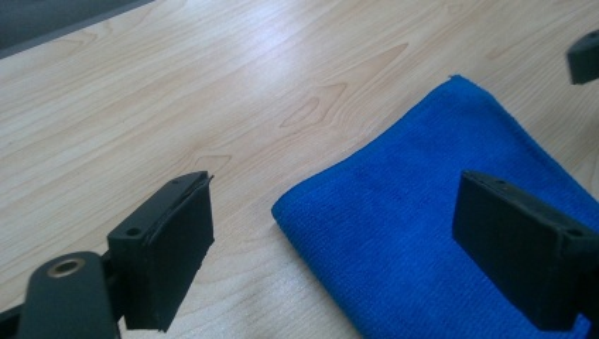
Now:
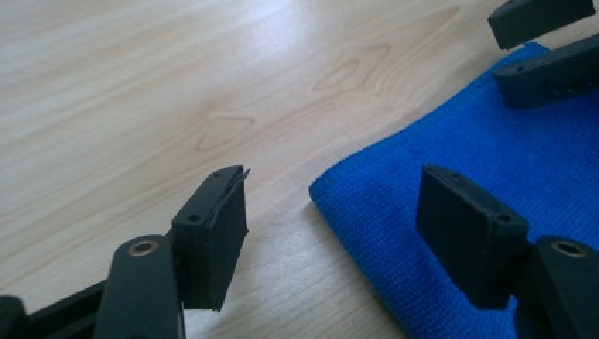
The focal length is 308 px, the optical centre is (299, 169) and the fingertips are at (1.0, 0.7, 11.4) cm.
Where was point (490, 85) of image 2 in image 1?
[424, 113]
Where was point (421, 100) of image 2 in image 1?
[372, 129]
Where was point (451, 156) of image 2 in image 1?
[390, 175]
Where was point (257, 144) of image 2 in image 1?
[234, 176]
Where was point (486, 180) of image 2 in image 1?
[422, 192]
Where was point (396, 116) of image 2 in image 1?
[349, 144]
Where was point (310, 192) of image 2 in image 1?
[272, 213]
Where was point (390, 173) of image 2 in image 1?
[334, 194]
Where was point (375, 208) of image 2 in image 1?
[318, 223]
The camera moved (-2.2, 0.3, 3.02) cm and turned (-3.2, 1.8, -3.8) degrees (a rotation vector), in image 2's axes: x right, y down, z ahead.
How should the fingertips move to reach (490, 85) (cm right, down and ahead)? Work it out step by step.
Same point in image 1: (424, 113)
Lens distortion: small
With the camera's turn undone = (424, 113) rotated by (3.2, -1.8, 3.8) degrees = (418, 104)
Parallax in x = 418 - 490 = -72 px
Pixels from centre = 418 - 299 = 119 px
Depth = (focal length · move right - pixels from centre · move ahead) / parallax = (308 · (-2.2) - 119 · 3.02) / (-72) = (-677.6 - 359.38) / (-72) = -1036.98 / (-72) = 14.4 cm
Right of the camera = (x - centre x) · depth / focal length = (490 - 299) · 14.4 / 308 = 8.9 cm
Down from the camera = (y - centre y) · depth / focal length = (85 - 169) · 14.4 / 308 = -3.9 cm
Offset = (right, down, depth) - fingertips = (8.9, -3.9, 14.4) - (1.0, 0.7, 11.4) = (7.9, -4.6, 3.0) cm
Is that point where the fingertips would close? no
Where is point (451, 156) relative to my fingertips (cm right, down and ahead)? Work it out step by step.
Same point in image 1: (390, 175)
Lens distortion: small
With the camera's turn undone = (390, 175) rotated by (3.2, -1.8, 3.8) degrees = (380, 163)
Parallax in x = 380 - 451 = -71 px
Pixels from centre = 380 - 299 = 81 px
Depth = (focal length · move right - pixels from centre · move ahead) / parallax = (308 · (-2.2) - 81 · 3.02) / (-71) = (-677.6 - 244.62) / (-71) = -922.22 / (-71) = 13.0 cm
Right of the camera = (x - centre x) · depth / focal length = (451 - 299) · 13.0 / 308 = 6.4 cm
Down from the camera = (y - centre y) · depth / focal length = (156 - 169) · 13.0 / 308 = -0.5 cm
Offset = (right, down, depth) - fingertips = (6.4, -0.5, 13.0) - (1.0, 0.7, 11.4) = (5.4, -1.2, 1.6) cm
Is that point where the fingertips would close? no
